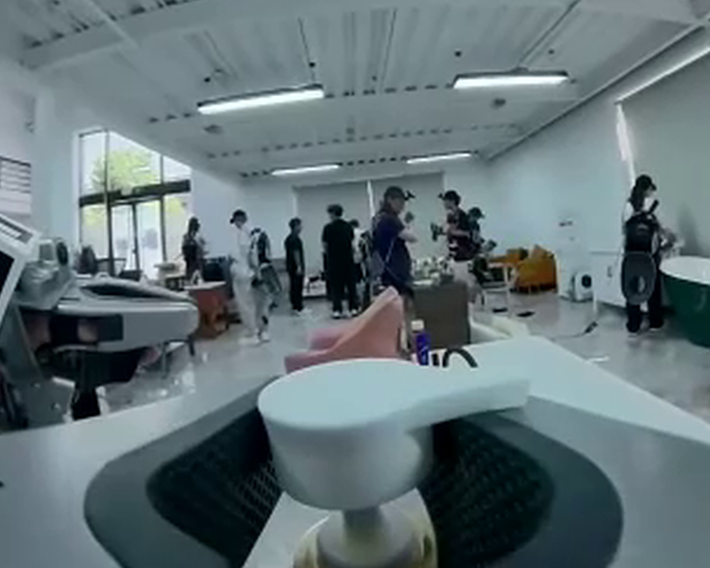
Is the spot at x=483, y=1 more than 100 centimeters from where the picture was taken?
yes

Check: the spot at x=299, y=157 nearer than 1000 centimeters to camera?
yes

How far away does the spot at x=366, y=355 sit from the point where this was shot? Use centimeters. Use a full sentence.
The camera sees the spot at x=366, y=355 at a depth of 206.5 centimeters.

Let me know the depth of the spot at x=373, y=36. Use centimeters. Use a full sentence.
The camera sees the spot at x=373, y=36 at a depth of 241.5 centimeters.

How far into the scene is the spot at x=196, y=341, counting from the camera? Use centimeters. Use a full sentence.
The distance from the camera to the spot at x=196, y=341 is 471.2 centimeters.

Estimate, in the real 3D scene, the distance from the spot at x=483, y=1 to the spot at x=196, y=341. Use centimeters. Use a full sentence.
Taking depth into account, the spot at x=483, y=1 and the spot at x=196, y=341 are 500.6 centimeters apart.

